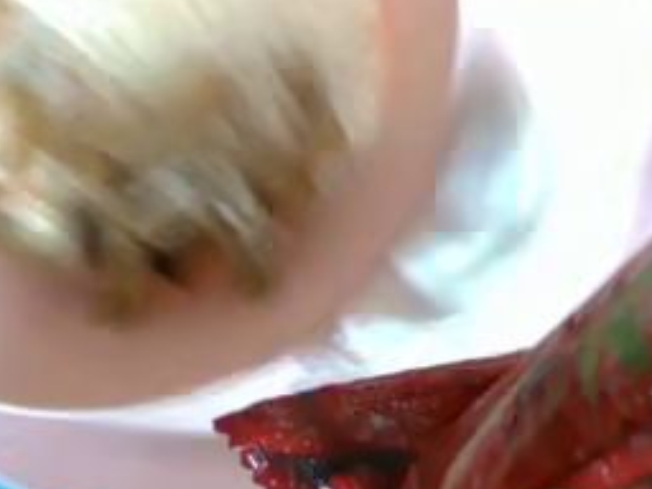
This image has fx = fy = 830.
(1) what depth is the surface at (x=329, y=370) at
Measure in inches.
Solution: 6.7
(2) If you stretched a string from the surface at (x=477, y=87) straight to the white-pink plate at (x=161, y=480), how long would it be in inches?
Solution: 4.2
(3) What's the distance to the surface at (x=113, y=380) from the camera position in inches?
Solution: 6.7
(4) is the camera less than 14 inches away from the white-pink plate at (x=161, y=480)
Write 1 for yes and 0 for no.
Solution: 1
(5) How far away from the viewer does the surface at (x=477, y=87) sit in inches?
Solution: 6.6
